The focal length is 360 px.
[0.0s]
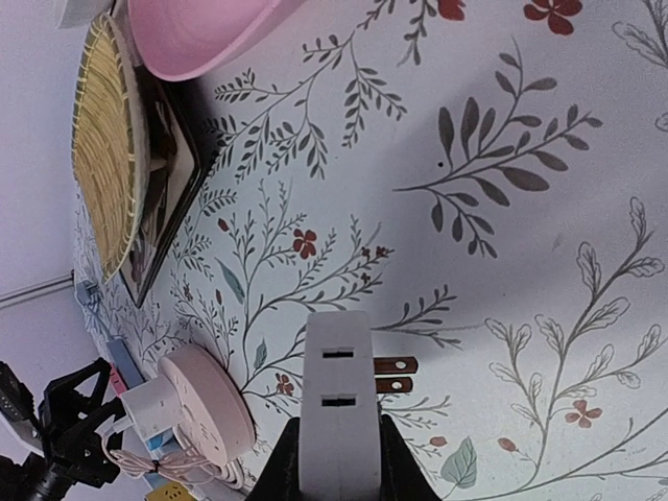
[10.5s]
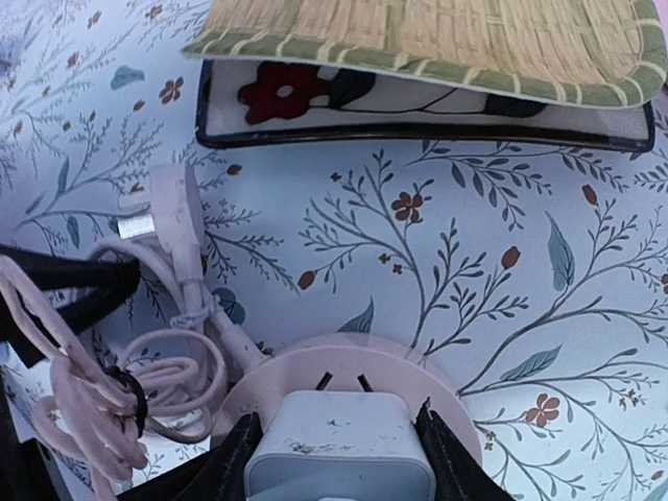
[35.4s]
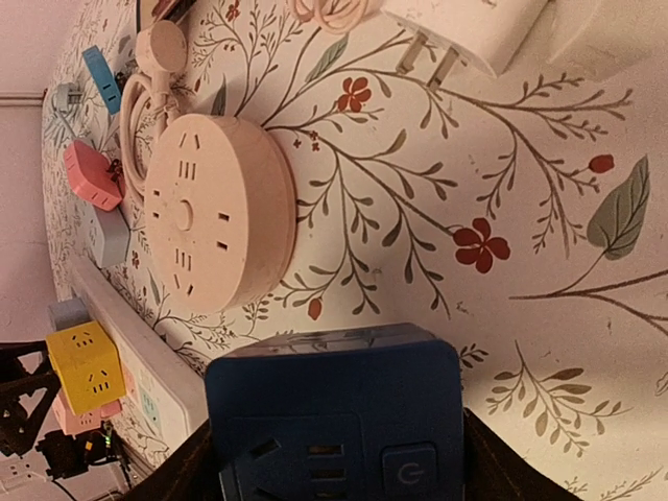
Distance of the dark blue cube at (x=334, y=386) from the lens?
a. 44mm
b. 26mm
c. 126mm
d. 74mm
d.
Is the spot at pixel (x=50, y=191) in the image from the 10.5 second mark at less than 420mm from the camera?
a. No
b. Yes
b.
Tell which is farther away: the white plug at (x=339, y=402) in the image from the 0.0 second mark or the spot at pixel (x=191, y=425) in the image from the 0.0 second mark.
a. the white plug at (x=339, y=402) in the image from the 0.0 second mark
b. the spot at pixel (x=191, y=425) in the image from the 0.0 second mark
b.
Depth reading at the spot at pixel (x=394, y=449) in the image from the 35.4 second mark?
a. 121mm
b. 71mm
b.
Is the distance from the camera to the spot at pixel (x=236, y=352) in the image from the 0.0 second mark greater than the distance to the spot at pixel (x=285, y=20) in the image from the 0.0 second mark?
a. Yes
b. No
a.
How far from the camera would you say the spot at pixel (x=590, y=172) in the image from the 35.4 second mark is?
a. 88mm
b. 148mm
a.
